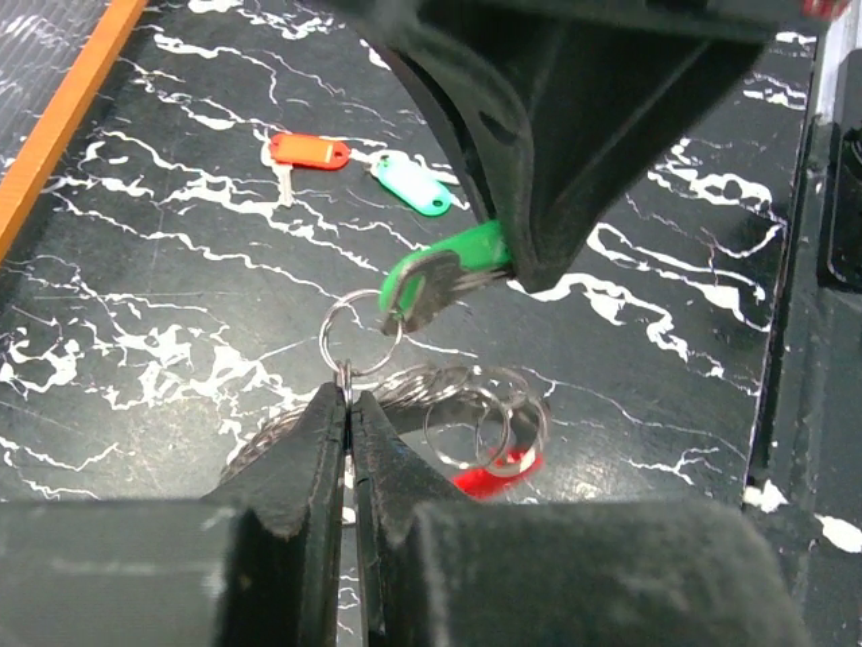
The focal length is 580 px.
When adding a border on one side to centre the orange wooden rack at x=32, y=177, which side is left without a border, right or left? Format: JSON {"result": "right"}
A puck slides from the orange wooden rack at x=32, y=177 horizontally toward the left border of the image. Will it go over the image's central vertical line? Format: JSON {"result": "no"}
